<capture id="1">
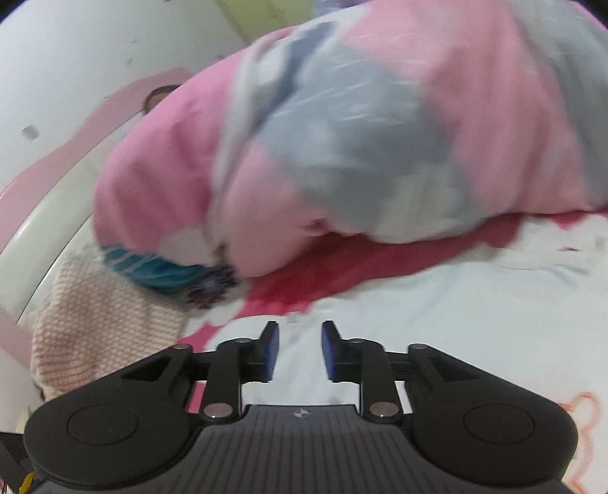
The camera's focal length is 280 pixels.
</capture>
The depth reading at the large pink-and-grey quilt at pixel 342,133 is 9.4 inches.
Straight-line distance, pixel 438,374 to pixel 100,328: 21.1 inches.
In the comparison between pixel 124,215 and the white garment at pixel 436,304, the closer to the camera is the white garment at pixel 436,304.
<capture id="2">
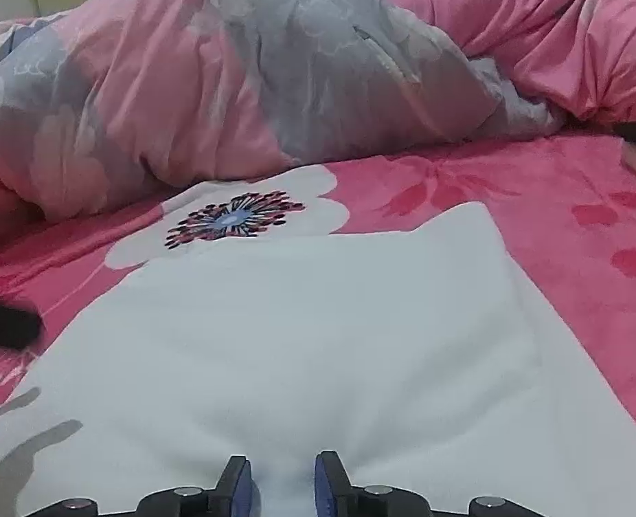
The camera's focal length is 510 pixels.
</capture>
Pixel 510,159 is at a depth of 20.6 inches.
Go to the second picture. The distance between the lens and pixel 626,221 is 14.0 inches.
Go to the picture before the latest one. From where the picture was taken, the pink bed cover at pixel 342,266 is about 14.5 inches away.
